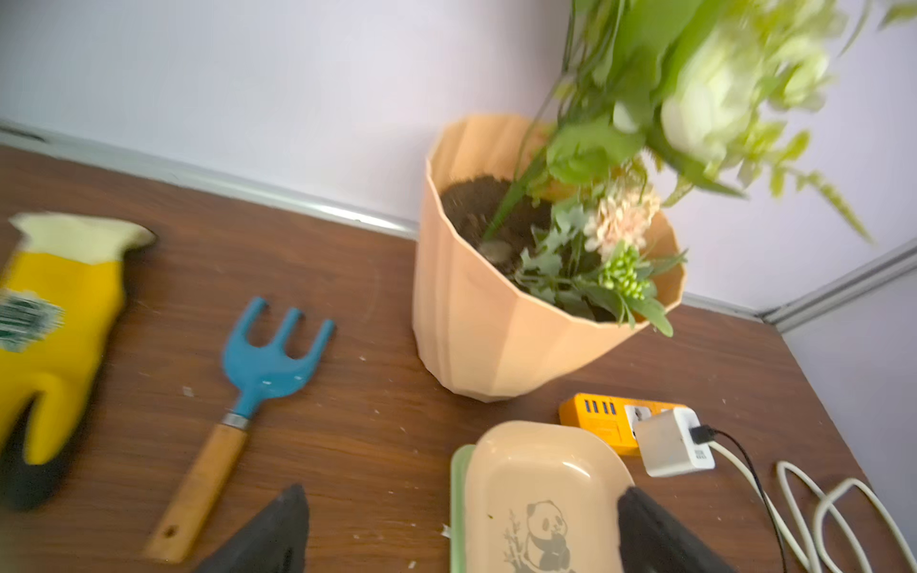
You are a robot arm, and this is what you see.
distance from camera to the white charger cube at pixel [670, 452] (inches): 11
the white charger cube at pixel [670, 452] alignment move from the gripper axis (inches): 7 right / 6 down
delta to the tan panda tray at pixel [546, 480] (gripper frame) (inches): 3 right / 6 down / 5 forward
